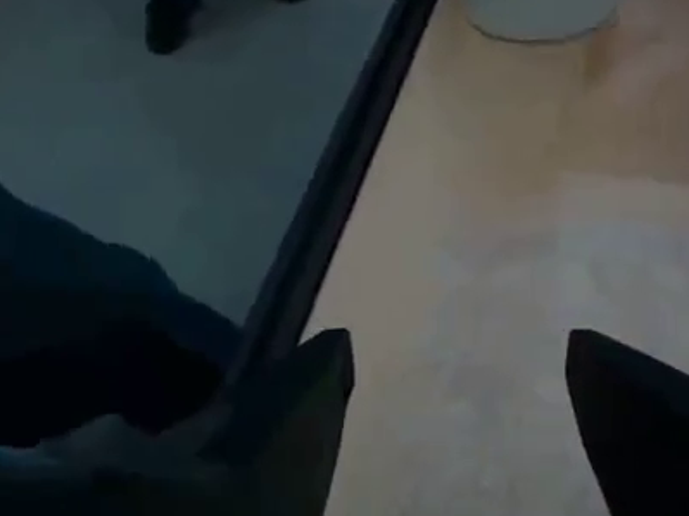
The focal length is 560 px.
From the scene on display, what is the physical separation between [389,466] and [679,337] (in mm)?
95

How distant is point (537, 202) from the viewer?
20.2 cm

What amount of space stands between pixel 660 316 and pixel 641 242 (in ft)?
0.096

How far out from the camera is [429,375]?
0.566 feet

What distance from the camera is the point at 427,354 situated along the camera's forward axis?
6.95 inches

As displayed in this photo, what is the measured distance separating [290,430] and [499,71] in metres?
0.222

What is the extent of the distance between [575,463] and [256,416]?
0.114m

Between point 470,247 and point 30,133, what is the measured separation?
160.8 centimetres

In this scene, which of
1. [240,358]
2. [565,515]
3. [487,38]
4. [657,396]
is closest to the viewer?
[657,396]

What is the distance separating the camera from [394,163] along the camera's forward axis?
9.06 inches

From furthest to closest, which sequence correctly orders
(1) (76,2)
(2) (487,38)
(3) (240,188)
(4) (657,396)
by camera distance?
(1) (76,2) > (3) (240,188) > (2) (487,38) > (4) (657,396)

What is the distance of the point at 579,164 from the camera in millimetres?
208

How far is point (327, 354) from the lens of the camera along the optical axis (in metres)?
0.092

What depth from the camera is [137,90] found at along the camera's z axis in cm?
154.5

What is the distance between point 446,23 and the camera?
0.920 feet

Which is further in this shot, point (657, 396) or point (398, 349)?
point (398, 349)

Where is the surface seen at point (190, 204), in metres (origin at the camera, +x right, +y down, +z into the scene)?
(-0.330, -0.117, 1.256)

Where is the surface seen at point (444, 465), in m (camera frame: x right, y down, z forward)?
(0.028, 0.058, 0.156)

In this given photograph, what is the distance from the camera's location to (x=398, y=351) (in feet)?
0.590

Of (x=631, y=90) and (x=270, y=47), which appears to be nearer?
(x=631, y=90)

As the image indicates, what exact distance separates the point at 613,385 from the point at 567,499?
78mm

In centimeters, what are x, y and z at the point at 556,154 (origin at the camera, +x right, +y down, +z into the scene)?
(8.4, -4.1, 21.4)

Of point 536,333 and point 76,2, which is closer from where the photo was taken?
point 536,333
